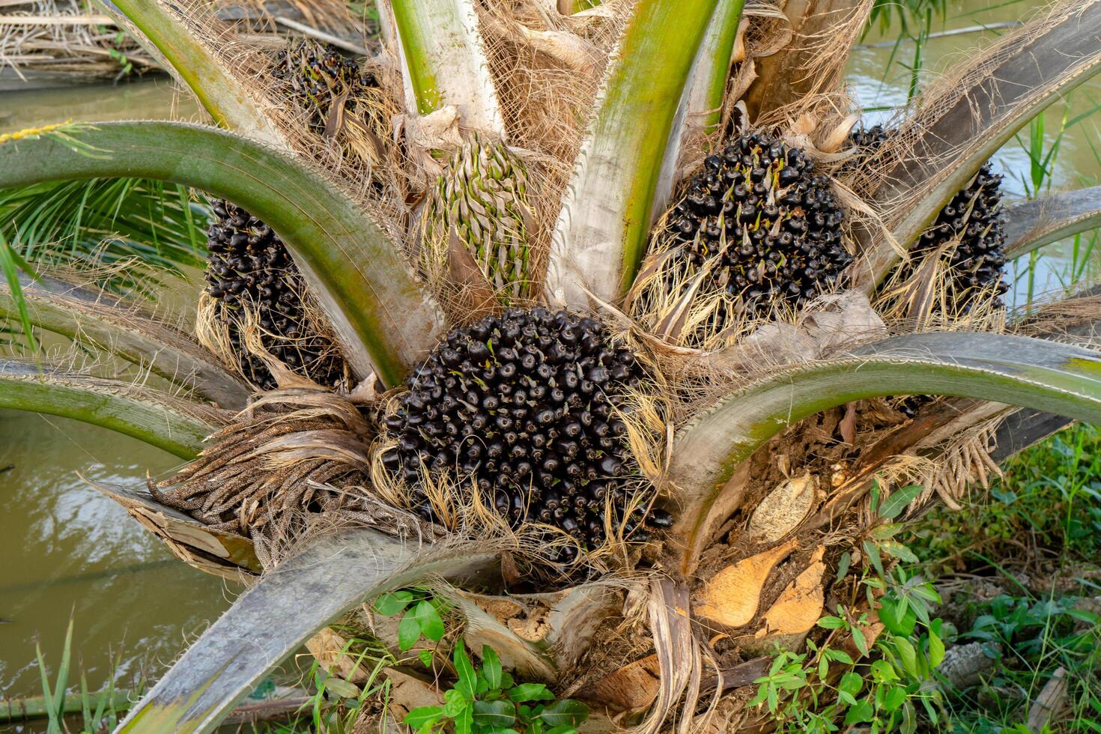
Q1. how long the cut frond stump @ (740, 588) is? Use a full sentence.
A1. The span of the cut frond stump @ (740, 588) along its longest direction is 0.15m.

Q2. How big is the black palm fruit @ (525, 422) along its longest side? Use a full sentence.
A2. In real life, the black palm fruit @ (525, 422) is about 0.34m long.

Q3. More than 0.4m wide: is that true of the fibrous husk @ (286, 472)? (Y/N)
A3. N.

Q4. Tell me the distance from the camera to the cut frond stump @ (740, 588). Use a full sentence.
A4. In camera coordinates, the cut frond stump @ (740, 588) has a depth of 1.51m.

